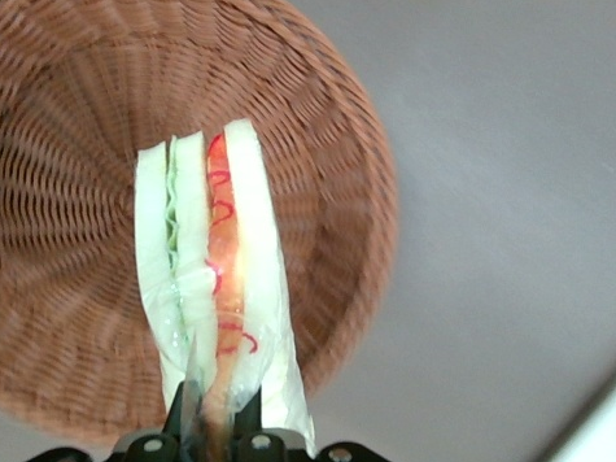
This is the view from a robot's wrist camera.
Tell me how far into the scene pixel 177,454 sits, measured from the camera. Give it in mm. Approximately 113mm
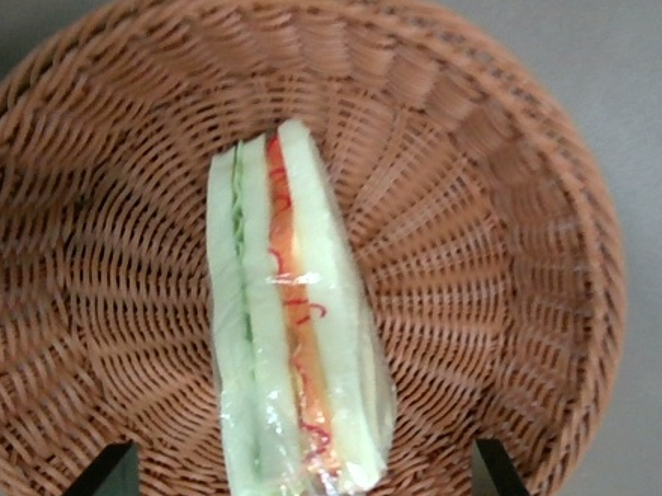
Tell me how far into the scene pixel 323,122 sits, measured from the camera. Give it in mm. Approximately 269mm
